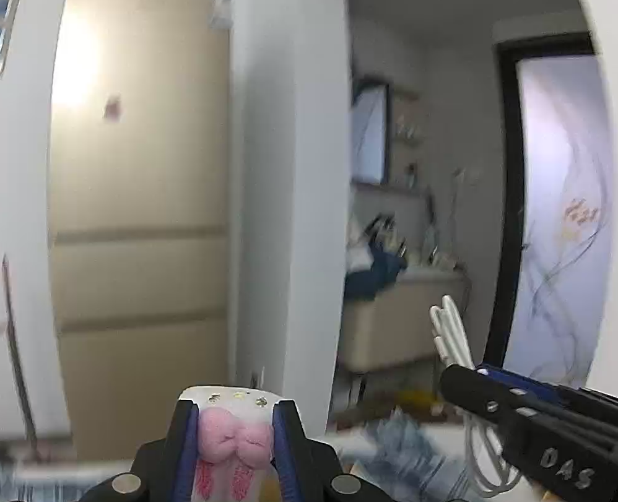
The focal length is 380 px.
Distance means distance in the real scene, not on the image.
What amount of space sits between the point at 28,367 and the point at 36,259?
46.3 cm

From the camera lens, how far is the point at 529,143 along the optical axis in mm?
1755

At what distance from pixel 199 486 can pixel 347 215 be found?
1.36 m

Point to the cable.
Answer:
[449,323]

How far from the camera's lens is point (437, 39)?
7.075 feet

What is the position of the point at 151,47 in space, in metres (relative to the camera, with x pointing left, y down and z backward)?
(0.417, -0.614, -0.931)

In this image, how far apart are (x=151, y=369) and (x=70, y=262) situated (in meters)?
0.40

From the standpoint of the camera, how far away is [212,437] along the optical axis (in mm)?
108

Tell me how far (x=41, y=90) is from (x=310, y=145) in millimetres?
1088

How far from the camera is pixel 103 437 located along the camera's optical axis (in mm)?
946

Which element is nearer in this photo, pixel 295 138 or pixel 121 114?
pixel 121 114

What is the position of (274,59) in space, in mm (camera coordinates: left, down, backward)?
(104, -783, -1410)

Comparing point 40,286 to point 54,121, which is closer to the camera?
point 54,121

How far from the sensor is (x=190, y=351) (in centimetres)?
108.3

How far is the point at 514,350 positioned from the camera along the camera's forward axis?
1817 millimetres

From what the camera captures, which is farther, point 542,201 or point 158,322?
point 542,201

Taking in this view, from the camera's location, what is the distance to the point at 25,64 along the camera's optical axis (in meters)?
1.09

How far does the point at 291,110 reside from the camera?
4.339 feet
